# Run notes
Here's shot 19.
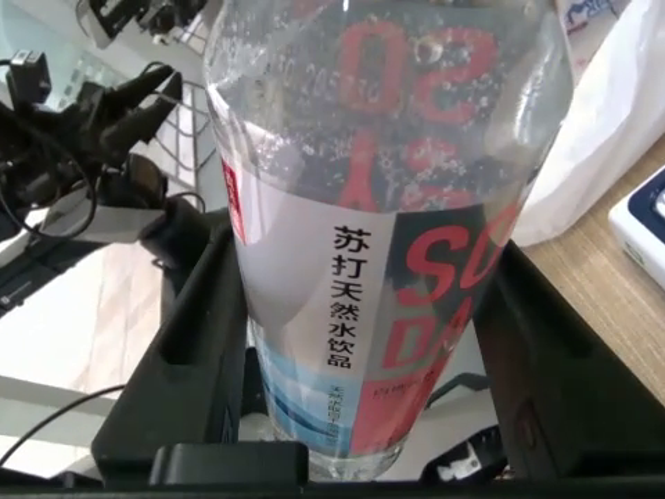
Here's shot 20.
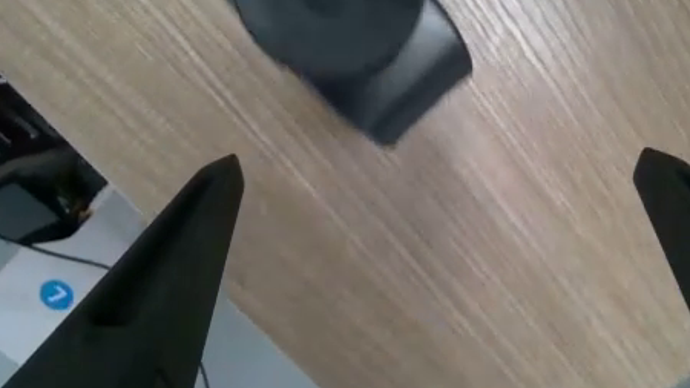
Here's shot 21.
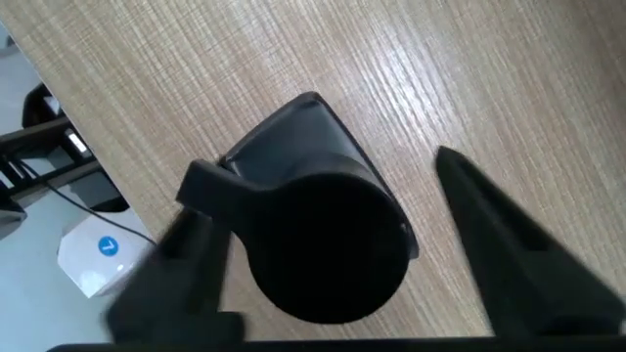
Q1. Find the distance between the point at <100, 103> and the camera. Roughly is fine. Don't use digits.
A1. nineteen centimetres

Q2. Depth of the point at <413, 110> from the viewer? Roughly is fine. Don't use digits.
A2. nineteen centimetres

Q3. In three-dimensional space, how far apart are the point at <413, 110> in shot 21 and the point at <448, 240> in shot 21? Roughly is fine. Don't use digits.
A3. nine centimetres

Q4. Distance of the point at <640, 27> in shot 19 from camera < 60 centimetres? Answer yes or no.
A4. yes

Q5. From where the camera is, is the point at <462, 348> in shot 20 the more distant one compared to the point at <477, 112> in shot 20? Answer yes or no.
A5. yes

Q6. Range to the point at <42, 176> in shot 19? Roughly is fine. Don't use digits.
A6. forty-six centimetres

